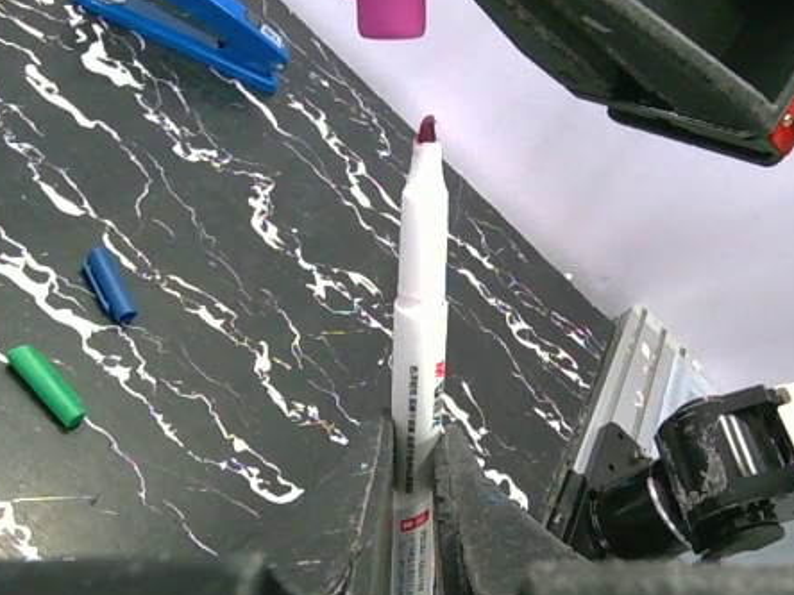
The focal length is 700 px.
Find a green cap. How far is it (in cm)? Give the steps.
Position in the image: (31, 365)
Edges: (17, 349), (79, 420)
Span in pixels = sqrt((79 - 17)^2 + (420 - 349)^2) = 94 px
Physical span: about 4.2 cm
Depth = focal length * physical span / span in pixels = 700 * 4.2 / 94 = 31.3 cm
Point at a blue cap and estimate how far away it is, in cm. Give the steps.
Position in the image: (102, 268)
Edges: (93, 251), (128, 321)
Span in pixels = sqrt((128 - 93)^2 + (321 - 251)^2) = 78 px
Physical span: about 4.2 cm
Depth = focal length * physical span / span in pixels = 700 * 4.2 / 78 = 37.7 cm
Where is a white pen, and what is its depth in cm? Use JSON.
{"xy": [421, 304], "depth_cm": 12.6}
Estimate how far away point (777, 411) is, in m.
0.40
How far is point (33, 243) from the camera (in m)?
0.35
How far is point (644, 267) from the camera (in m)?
0.69
